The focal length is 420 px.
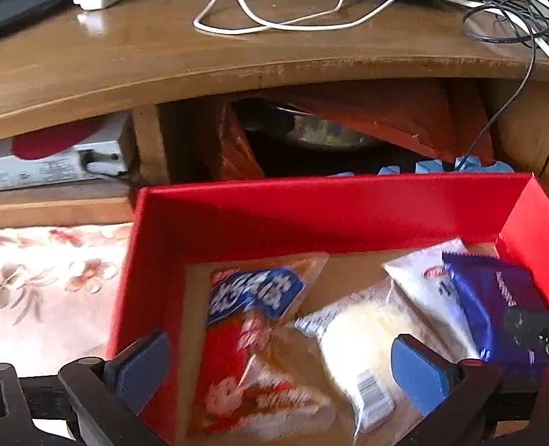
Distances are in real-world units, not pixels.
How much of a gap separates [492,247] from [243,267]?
0.20 meters

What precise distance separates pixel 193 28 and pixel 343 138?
7.46 inches

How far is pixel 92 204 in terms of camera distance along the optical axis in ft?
0.93

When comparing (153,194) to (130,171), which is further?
(130,171)

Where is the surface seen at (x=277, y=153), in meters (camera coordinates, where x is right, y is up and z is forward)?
(0.003, 0.070, 0.419)

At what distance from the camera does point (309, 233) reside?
29.3 centimetres

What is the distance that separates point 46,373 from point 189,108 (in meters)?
0.24

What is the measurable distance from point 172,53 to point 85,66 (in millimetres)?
66

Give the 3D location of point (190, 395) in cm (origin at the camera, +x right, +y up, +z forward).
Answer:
(-5.1, -10.3, 23.4)

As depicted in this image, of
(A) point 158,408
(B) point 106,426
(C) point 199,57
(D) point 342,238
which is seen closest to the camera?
(B) point 106,426

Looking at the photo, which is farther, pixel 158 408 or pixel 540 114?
pixel 540 114

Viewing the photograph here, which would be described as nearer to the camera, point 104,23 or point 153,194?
point 153,194

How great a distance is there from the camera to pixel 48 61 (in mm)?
283

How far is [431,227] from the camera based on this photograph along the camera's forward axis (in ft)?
0.97

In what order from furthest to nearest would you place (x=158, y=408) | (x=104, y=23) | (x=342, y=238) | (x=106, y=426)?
(x=104, y=23) → (x=342, y=238) → (x=158, y=408) → (x=106, y=426)

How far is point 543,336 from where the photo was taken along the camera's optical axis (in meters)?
0.13

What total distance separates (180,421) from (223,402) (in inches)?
1.42

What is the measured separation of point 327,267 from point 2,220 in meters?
0.26

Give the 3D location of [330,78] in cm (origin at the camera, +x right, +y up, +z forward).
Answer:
(3.7, 9.6, 26.5)

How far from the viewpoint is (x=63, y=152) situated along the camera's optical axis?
30.7 cm

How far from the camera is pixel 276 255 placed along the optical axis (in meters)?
0.30

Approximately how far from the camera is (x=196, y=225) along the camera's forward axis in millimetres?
282

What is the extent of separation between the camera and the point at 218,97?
1.153 ft
